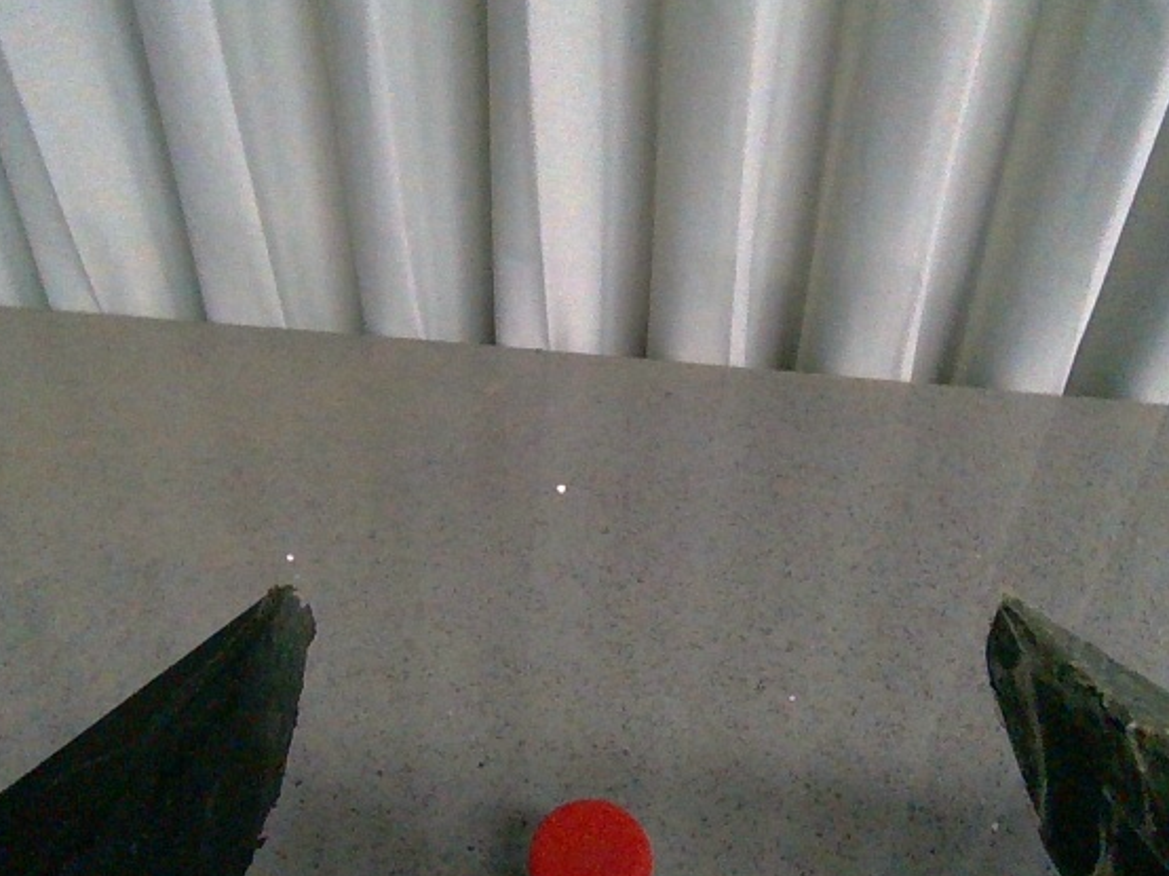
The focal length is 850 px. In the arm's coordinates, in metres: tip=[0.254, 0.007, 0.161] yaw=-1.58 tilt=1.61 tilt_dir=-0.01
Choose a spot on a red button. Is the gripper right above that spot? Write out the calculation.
Red button: pixel (589, 862)
Going straight down, the gripper lands: below the image
Gap right in the image: about 0.004 m
Gap up in the image: about 0.083 m
Image right, in the arm's axes = (cos(yaw), sin(yaw)) = (cos(-1.58), sin(-1.58)) = (-0.009, -1.000)
Image up, in the arm's axes = (-sin(yaw), cos(yaw)) = (1.000, -0.009)
Move = gap right * image right + gap up * image up = 0.004 * (-0.009, -1.000) + 0.083 * (1.000, -0.009) = (0.083, -0.005) m
Target = tip + move = (0.254, 0.007) + (0.083, -0.005) = (0.337, 0.002) m
Length of the move = sqrt(0.083^2 + (-0.005)^2) = 0.083 m
Lined up (within 0.02 m)? 0.083 >= 0.02, so no
